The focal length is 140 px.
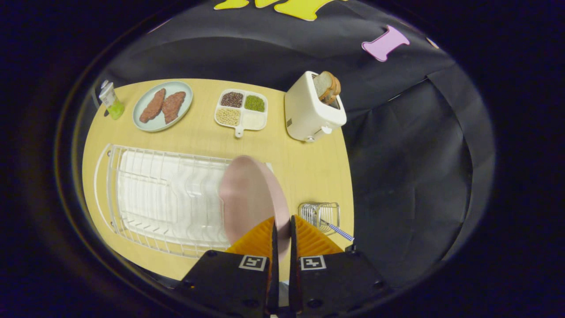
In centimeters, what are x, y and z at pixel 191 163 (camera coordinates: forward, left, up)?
(30.7, 24.5, -0.1)

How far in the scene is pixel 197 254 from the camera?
0.231 m

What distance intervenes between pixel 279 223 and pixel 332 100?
1.252ft

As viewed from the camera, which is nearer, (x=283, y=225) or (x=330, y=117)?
(x=283, y=225)

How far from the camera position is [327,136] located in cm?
56.5

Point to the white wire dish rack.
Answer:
[150, 194]

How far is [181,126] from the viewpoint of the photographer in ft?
1.057

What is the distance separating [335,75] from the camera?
0.499 m

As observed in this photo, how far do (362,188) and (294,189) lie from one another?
0.671m

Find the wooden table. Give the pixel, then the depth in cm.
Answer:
[309, 168], 47.5 cm

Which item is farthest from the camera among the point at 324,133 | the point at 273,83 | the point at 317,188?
the point at 273,83

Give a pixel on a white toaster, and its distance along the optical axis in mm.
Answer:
[311, 110], 344 mm

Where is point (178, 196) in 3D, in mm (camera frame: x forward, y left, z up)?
(267, 267, -97)

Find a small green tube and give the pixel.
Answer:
(111,100)

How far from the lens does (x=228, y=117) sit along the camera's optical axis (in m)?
0.392

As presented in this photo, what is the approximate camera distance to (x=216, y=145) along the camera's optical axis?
35.8cm

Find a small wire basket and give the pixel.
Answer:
(320, 214)

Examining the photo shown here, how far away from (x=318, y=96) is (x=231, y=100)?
28.5 cm

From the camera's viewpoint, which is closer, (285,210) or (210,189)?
(285,210)

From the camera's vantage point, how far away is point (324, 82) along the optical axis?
13.39 inches

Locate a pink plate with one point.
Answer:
[249, 196]

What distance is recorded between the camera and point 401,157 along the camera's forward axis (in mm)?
621

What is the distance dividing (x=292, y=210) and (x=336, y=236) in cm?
23.6
